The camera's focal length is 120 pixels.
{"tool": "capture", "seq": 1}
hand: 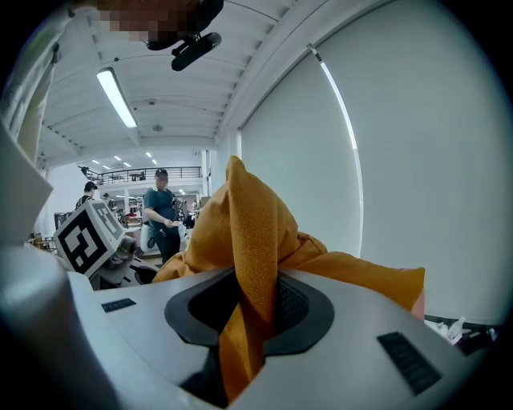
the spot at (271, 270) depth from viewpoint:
0.08 m
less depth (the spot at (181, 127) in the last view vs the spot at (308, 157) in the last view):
The spot at (308, 157) in the last view
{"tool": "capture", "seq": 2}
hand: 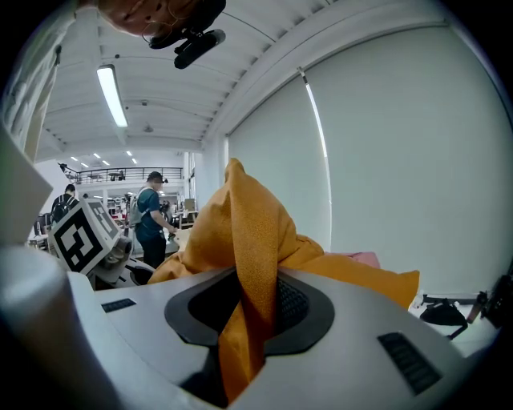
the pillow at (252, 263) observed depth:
0.09 m
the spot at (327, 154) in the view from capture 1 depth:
0.79 m
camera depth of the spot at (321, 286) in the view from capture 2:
0.06 m
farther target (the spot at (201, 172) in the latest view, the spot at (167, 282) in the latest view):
The spot at (201, 172) in the latest view
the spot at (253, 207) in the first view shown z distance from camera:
0.10 m
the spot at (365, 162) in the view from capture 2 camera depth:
0.66 m
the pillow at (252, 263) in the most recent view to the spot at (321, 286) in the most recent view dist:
0.05 m
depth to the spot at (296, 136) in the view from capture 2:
1.09 m
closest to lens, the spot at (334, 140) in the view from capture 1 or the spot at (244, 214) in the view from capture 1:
The spot at (244, 214) in the view from capture 1
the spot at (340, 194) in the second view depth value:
0.83 m
